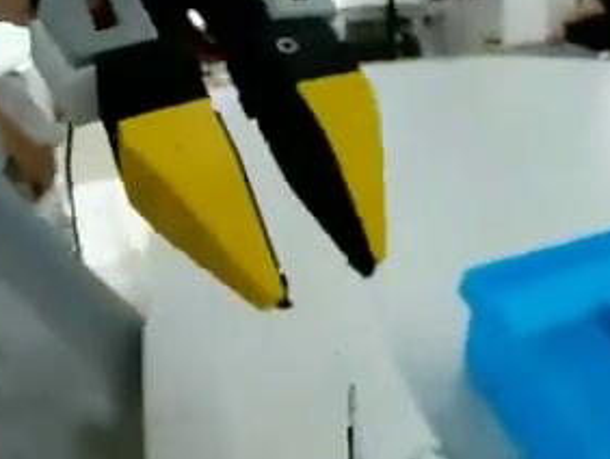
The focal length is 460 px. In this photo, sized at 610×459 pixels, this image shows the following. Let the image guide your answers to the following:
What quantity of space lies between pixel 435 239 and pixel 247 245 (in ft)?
0.797

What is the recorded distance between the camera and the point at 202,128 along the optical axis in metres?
0.093

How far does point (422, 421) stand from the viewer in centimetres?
19.0

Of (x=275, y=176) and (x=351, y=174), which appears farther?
(x=275, y=176)

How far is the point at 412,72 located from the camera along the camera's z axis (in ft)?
2.345

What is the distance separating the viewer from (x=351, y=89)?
0.361 feet

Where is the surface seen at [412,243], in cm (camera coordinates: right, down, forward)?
(7.3, 0.9, 30.8)

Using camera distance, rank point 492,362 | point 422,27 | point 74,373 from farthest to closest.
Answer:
1. point 422,27
2. point 74,373
3. point 492,362

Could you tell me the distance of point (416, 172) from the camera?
0.400m

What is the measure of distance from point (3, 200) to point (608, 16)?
2.262 metres

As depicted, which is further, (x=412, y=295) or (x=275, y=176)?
(x=275, y=176)

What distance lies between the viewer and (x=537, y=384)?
0.144 metres

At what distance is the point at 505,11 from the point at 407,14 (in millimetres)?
2295

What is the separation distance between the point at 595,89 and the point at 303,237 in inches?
24.06

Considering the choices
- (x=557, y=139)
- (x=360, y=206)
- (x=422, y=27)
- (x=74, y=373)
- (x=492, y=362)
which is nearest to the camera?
(x=360, y=206)

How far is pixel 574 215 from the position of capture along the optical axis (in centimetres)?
31.8

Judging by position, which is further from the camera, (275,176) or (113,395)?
(275,176)

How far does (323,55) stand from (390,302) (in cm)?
17.7

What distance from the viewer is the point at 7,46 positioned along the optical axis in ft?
10.448

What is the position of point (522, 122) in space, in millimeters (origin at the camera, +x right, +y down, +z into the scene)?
(255, -135, 494)

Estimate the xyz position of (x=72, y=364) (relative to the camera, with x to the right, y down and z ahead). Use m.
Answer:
(-0.126, 0.068, 0.214)

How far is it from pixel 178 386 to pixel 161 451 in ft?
0.132

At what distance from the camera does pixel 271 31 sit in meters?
0.111
